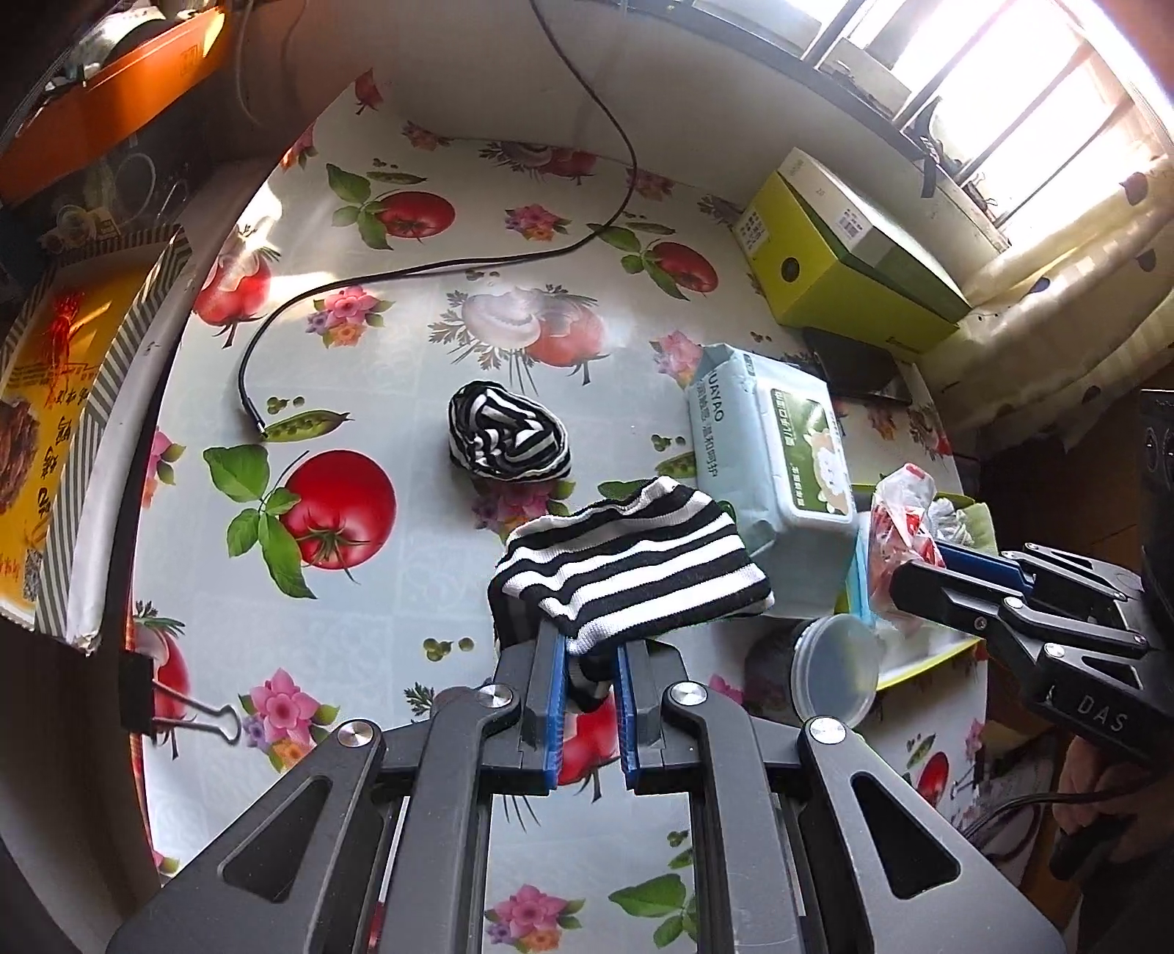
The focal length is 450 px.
Question: Tell me the distance from the viewpoint to the black phone.
Options: 41 mm | 187 mm | 88 mm | 400 mm
Answer: 400 mm

Question: Figure out the length of the black-and-white striped sock at [658, 561].
Options: 34 mm | 70 mm | 99 mm | 49 mm
Answer: 70 mm

Question: I want to know how far the yellow-green box is from the camera.
Options: 342 mm | 203 mm
Answer: 342 mm

